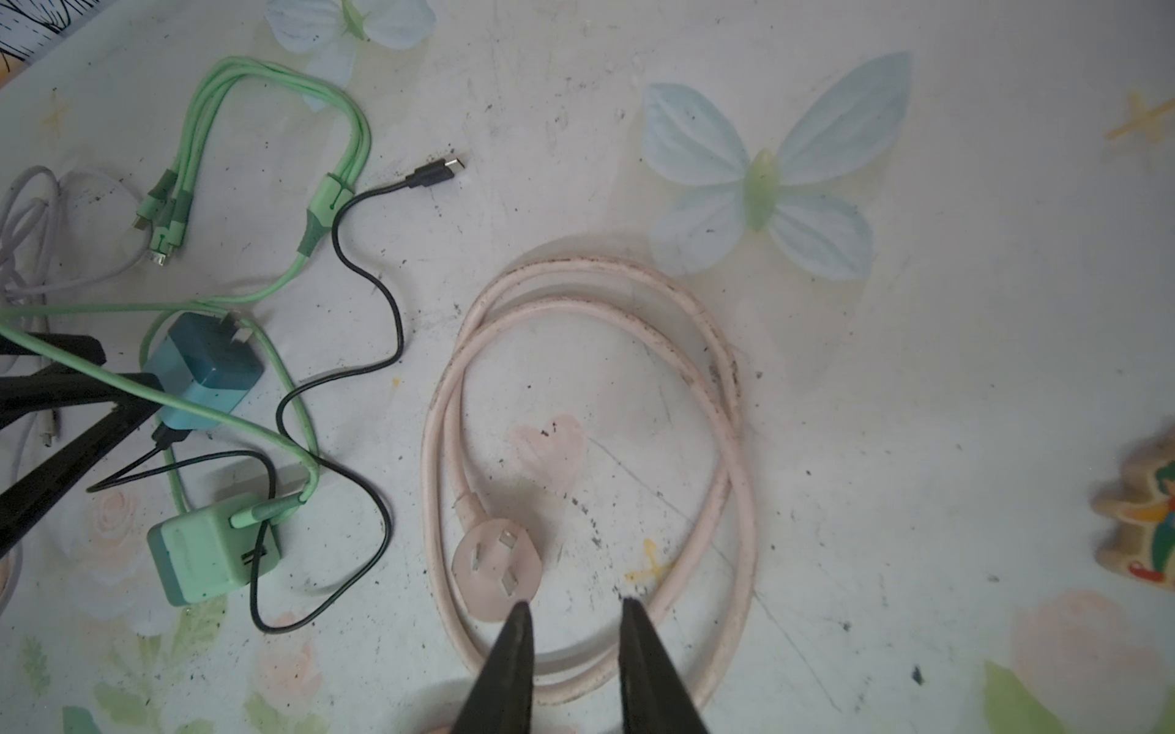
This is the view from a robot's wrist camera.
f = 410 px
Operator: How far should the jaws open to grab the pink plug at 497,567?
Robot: 0.035 metres
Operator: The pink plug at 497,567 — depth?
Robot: 0.161 metres
